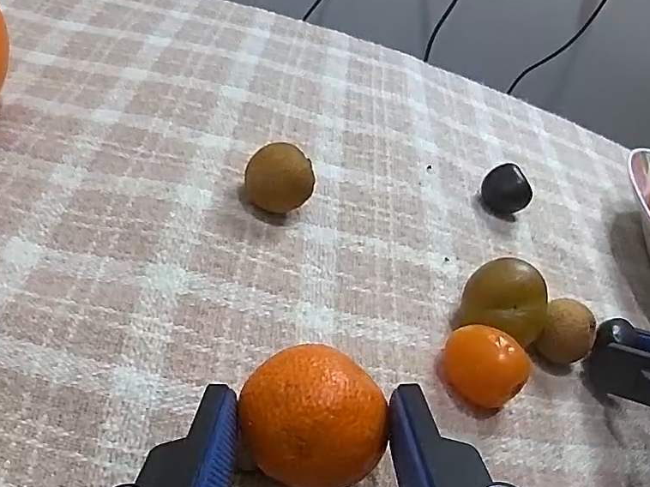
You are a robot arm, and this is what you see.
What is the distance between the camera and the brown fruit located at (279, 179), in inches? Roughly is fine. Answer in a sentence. From where the picture was taken, the brown fruit located at (279, 179) is about 7 in away.
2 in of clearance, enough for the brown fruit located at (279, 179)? yes
